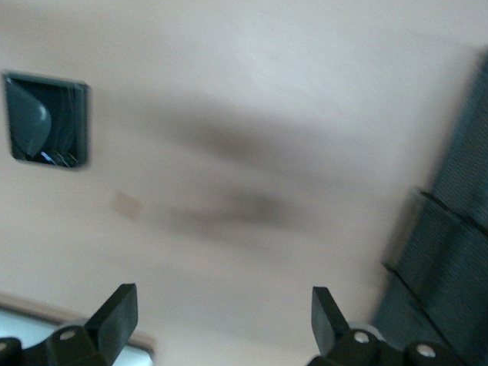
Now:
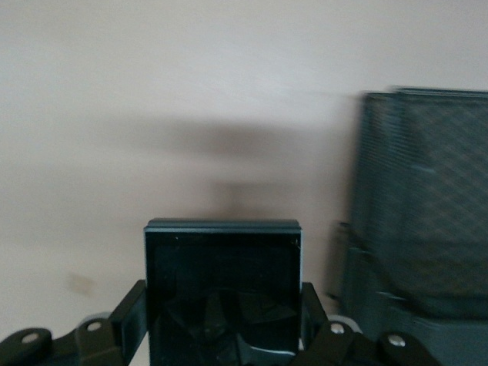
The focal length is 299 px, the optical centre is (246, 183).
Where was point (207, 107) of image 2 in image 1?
[311, 31]
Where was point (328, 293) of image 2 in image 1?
[386, 263]
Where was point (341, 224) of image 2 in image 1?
[421, 193]
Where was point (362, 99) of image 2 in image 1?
[485, 54]
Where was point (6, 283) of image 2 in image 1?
[48, 188]
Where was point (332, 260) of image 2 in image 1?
[400, 229]
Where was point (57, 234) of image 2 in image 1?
[112, 145]
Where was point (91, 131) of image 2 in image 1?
[175, 34]
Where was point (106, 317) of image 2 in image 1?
on the gripper
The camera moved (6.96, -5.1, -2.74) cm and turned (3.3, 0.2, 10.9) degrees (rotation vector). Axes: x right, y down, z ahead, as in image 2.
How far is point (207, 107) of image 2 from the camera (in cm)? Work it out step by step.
Match in image 1: (311, 31)
Lens distortion: small
Without the rotation = (311, 31) rotated by (-3.3, -0.2, -10.9) degrees = (281, 43)
Shift in x = 281 - 207 = 74 px
Pixels from centre = 281 - 246 = 35 px
Depth = (focal length * move right - pixels from centre * move ahead) / shift = (299 * 6.96 - 35 * (-2.74)) / 74 = (2081.04 - (-95.9)) / 74 = 2176.94 / 74 = 29.4 cm
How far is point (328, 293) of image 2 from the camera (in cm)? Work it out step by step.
Match in image 1: (386, 263)
Lens distortion: small
Without the rotation = (386, 263) rotated by (-3.3, -0.2, -10.9) degrees = (401, 253)
Shift in x = 401 - 328 = 73 px
Pixels from centre = 401 - 246 = 155 px
Depth = (focal length * move right - pixels from centre * move ahead) / shift = (299 * 6.96 - 155 * (-2.74)) / 73 = (2081.04 - (-424.7)) / 73 = 2505.74 / 73 = 34.3 cm
